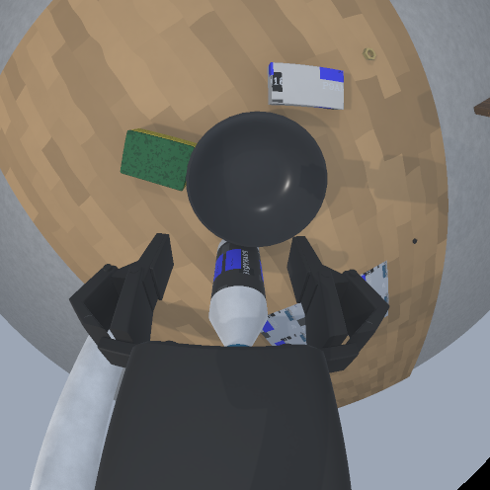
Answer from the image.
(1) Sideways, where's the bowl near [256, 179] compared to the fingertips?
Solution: right by 0.031 meters
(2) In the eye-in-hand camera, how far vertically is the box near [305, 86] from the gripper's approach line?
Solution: up by 0.116 meters
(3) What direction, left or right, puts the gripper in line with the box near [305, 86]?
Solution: right
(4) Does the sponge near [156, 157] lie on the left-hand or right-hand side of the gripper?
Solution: left
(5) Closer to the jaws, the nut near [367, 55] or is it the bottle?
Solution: the bottle
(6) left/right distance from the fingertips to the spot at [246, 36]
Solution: right by 0.017 meters
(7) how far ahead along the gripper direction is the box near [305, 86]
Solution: 0.139 meters
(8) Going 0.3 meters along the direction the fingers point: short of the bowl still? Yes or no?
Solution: no
